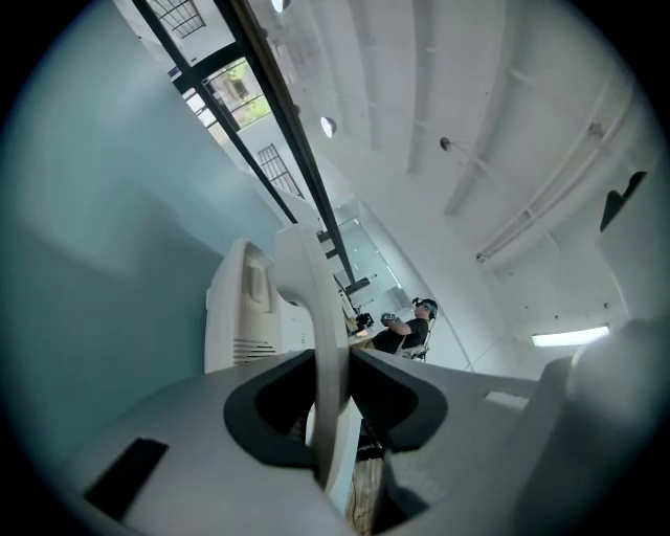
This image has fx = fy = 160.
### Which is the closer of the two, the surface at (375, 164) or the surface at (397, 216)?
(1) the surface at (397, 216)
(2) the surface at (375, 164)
1

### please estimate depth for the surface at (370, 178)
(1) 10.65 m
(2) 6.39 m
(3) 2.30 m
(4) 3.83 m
4

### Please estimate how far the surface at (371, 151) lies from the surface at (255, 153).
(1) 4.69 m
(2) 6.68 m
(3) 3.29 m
1

